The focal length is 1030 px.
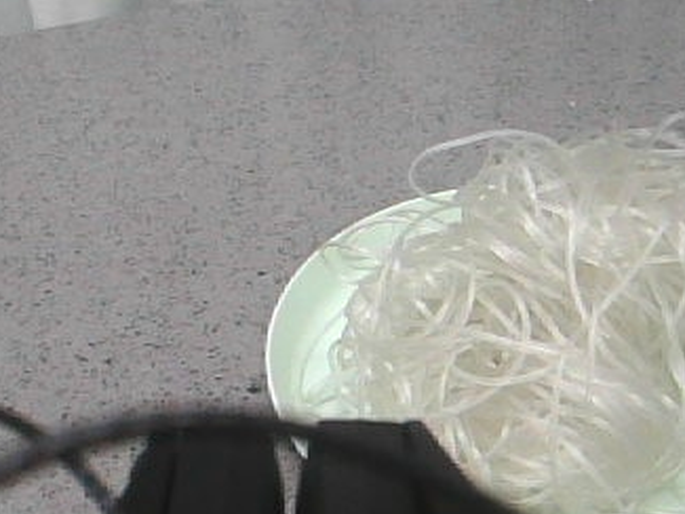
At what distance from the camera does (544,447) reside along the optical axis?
0.914 ft

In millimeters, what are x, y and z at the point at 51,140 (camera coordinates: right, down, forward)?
(-144, -58, 505)

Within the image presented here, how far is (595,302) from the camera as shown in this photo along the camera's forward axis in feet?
0.944

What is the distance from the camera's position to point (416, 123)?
0.501m

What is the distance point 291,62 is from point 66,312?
220 mm

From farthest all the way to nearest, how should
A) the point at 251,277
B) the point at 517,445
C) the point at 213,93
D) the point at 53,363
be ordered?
the point at 213,93
the point at 251,277
the point at 53,363
the point at 517,445

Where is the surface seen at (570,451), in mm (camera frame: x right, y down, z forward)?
(60, 51, 277)

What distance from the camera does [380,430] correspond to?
11.2 cm

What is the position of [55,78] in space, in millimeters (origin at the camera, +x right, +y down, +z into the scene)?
(-156, -97, 557)

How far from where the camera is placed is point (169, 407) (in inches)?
14.06

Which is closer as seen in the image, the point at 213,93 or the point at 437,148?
the point at 437,148

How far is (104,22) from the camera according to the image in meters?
0.614

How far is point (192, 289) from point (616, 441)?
0.189 metres

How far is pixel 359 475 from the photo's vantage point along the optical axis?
0.101m

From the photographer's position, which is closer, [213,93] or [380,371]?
[380,371]

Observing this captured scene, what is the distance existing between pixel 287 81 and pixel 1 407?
0.251 metres

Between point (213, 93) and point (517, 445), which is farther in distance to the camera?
point (213, 93)

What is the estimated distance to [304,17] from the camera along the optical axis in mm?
603

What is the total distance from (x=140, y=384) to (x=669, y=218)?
18.6 cm

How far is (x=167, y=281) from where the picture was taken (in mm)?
412

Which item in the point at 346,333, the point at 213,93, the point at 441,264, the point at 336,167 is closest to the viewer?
the point at 441,264

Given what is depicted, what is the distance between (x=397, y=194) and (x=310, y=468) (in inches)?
14.02

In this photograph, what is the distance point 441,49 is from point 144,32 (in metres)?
0.174
